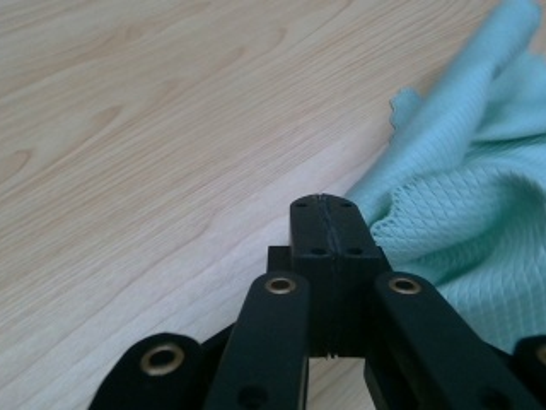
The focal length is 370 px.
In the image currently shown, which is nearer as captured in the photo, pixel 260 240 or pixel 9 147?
pixel 260 240

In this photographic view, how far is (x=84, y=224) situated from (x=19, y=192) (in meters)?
0.040

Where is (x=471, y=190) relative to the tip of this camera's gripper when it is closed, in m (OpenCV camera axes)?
(0.052, -0.012, 0.005)

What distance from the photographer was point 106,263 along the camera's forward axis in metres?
0.158

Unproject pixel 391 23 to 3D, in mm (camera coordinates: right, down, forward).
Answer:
(81, -123, 248)

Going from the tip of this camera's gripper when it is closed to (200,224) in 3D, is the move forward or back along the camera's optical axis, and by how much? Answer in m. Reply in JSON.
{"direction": "forward", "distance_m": 0.055}

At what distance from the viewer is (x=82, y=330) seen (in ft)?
0.473

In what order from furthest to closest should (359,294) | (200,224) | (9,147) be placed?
1. (9,147)
2. (200,224)
3. (359,294)

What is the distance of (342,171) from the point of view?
0.595ft

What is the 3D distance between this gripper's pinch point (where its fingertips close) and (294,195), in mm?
63

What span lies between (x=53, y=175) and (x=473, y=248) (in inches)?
7.41

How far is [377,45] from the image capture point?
0.770ft

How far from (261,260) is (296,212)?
6.4 cm

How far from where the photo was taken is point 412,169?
0.140 m

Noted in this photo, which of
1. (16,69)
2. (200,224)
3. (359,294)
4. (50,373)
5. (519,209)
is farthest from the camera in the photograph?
(16,69)

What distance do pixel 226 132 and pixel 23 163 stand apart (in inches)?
4.04

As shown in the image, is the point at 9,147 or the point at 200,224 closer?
the point at 200,224

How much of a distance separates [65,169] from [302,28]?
169 millimetres

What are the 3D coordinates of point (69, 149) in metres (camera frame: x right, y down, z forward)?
(-0.105, -0.029, 0.193)

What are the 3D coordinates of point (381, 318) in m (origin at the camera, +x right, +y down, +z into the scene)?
(0.020, 0.021, 0.067)

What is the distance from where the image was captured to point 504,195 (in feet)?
0.376

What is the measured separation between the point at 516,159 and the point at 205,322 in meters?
0.164

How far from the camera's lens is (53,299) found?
0.151 metres

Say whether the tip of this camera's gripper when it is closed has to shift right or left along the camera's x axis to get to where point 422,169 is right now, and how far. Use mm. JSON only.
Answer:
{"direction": "right", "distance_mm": 45}

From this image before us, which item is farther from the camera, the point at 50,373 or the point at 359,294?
the point at 50,373

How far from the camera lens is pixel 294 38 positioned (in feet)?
0.786

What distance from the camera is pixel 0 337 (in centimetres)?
14.3
